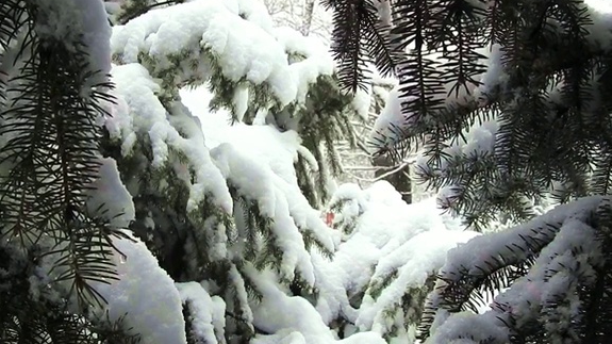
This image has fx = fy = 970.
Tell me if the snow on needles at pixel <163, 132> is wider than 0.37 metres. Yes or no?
No.
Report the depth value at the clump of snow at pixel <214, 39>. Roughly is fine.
2.7 metres.
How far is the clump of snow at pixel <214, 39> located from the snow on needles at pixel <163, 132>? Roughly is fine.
0.3 metres.
